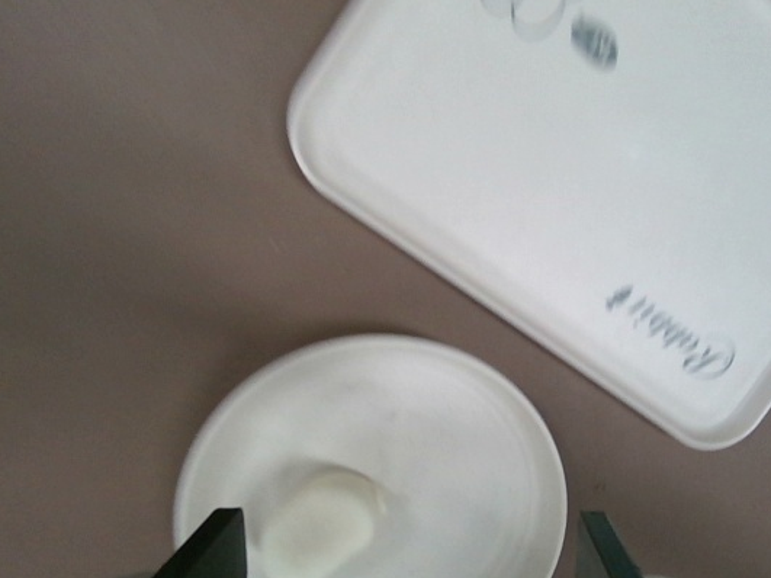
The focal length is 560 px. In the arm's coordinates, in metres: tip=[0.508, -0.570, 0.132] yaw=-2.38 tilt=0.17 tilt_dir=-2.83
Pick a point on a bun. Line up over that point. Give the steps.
Bun: pixel (323, 526)
Where the gripper would land: (387, 413)
Gap right in the picture ≈ -0.036 m
Gap up in the picture ≈ -0.057 m
Picture right, in the arm's axes = (cos(yaw), sin(yaw)) = (cos(-2.38), sin(-2.38)) = (-0.724, -0.690)
Picture up, in the arm's axes = (-sin(yaw), cos(yaw)) = (0.690, -0.724)
Move = gap right * picture right + gap up * picture up = -0.036 * (-0.724, -0.690) + (-0.057) * (0.690, -0.724) = (-0.013, 0.066) m
Target = tip + move = (0.508, -0.570) + (-0.013, 0.066) = (0.495, -0.504) m
Length of the move = sqrt((-0.013)^2 + 0.066^2) = 0.067 m
Already lined up (within 0.02 m)? 0.067 >= 0.02, so no
